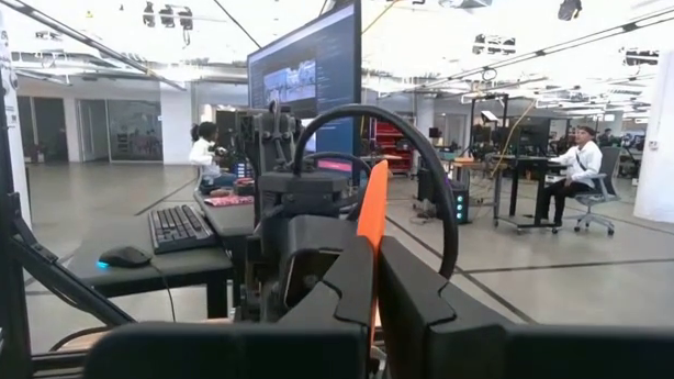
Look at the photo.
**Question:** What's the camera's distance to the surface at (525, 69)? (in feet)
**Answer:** ~18.0 feet

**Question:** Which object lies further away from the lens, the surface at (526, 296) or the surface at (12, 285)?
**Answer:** The surface at (526, 296)

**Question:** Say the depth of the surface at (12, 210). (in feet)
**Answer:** ~1.6 feet

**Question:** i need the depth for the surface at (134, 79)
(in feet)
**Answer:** ~18.6 feet

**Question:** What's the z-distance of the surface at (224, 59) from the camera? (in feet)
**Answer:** ~17.9 feet

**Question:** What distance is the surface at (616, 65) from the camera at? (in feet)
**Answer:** ~17.5 feet

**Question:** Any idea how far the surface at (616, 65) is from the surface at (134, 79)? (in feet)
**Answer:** ~24.4 feet

